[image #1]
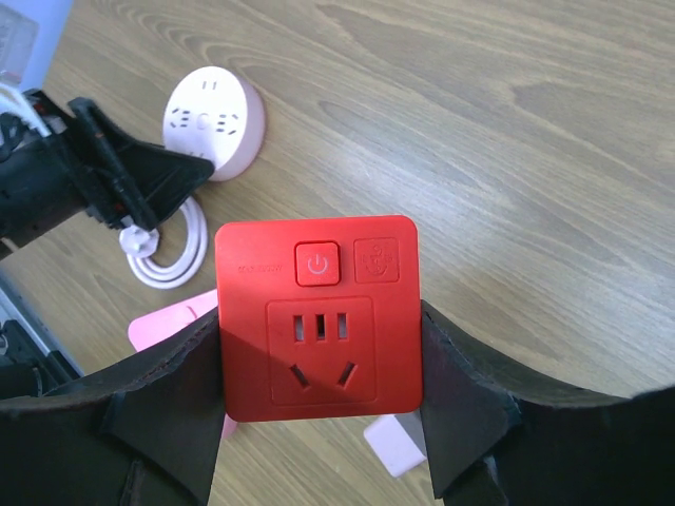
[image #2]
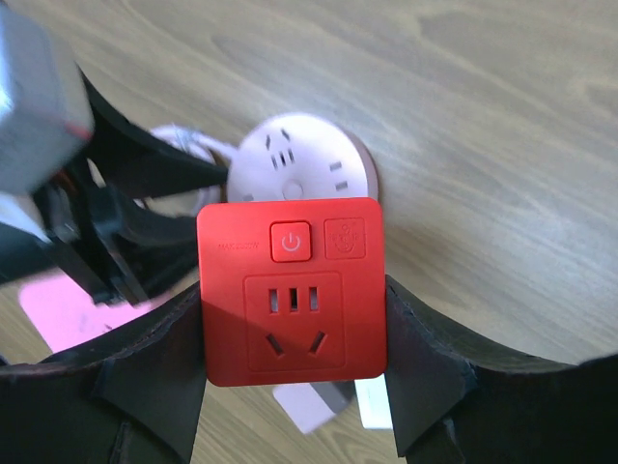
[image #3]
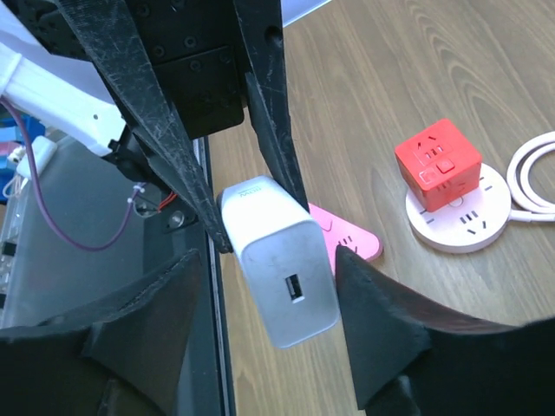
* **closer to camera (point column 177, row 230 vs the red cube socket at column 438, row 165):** the red cube socket at column 438, row 165
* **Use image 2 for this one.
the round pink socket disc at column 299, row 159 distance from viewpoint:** 24.7 centimetres
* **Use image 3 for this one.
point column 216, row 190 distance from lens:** 55.5 centimetres
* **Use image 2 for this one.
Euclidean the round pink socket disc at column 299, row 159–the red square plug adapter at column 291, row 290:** 14.2 centimetres
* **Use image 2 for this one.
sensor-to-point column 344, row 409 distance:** 27.6 centimetres
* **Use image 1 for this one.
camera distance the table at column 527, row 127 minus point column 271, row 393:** 16.5 centimetres
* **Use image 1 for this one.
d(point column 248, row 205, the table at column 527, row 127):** 24.2 centimetres
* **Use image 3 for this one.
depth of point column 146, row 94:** 13.7 centimetres
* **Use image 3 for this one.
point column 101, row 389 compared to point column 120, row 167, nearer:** point column 101, row 389
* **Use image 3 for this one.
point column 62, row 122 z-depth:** 42.2 centimetres
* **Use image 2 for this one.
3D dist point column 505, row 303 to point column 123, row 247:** 21.9 centimetres
